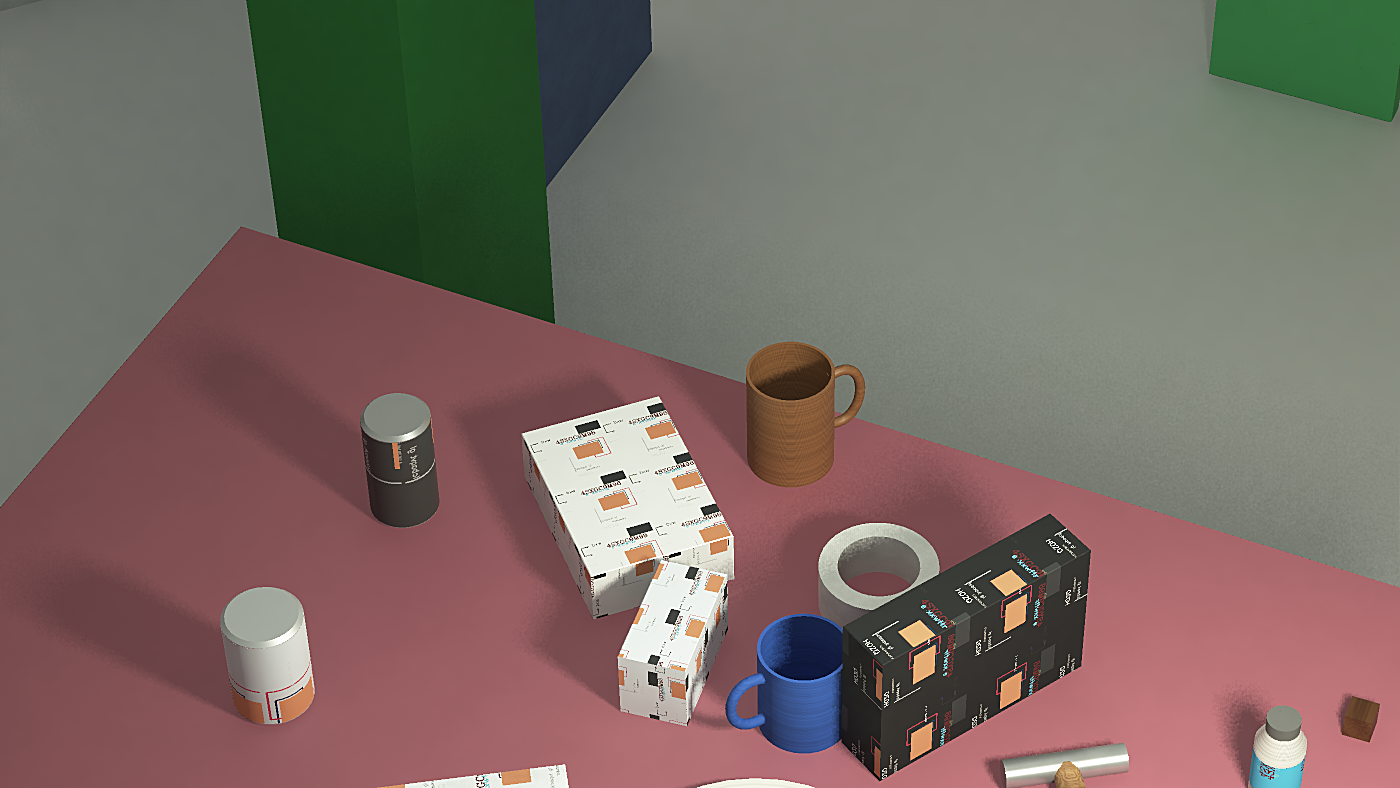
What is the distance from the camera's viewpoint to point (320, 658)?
3.21m

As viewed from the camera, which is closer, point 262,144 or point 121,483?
point 121,483

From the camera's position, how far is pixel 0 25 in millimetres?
5302

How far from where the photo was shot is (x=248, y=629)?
308.5 cm

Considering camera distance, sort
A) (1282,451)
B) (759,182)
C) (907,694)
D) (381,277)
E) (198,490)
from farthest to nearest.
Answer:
1. (759,182)
2. (1282,451)
3. (381,277)
4. (198,490)
5. (907,694)

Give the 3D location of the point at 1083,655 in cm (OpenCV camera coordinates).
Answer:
(35.0, 23.9, 319.1)

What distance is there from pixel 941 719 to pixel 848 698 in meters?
0.09

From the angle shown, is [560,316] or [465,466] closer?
[465,466]

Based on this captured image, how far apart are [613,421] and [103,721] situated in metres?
0.56

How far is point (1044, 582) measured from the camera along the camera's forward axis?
3.06 metres

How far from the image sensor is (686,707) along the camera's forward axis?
3120 mm

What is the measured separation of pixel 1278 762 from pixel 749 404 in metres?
0.62

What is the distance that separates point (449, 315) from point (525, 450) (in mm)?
262

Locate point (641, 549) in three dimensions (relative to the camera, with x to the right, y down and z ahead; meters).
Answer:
(-0.054, 0.143, 3.217)

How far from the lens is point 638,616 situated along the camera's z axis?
3135mm

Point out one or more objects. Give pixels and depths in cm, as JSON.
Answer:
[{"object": "mug", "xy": [796, 684], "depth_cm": 305.0}, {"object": "bottle", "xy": [1279, 750], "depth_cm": 300.6}]

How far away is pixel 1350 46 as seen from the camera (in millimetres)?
5011

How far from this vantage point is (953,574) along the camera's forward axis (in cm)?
305.6
